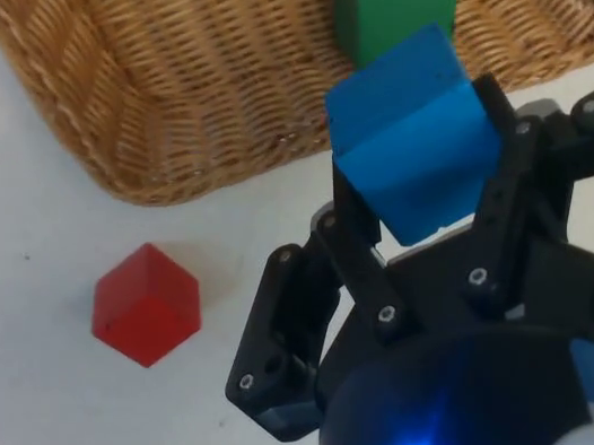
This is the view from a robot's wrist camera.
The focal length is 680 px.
If the photo were rotated 90 degrees clockwise, which would be further right: the basket weave at (180, 70) or the red block at (147, 305)?

the basket weave

If the camera wanted to lean toward the basket weave at (180, 70), which way would it lean, right or left?

left

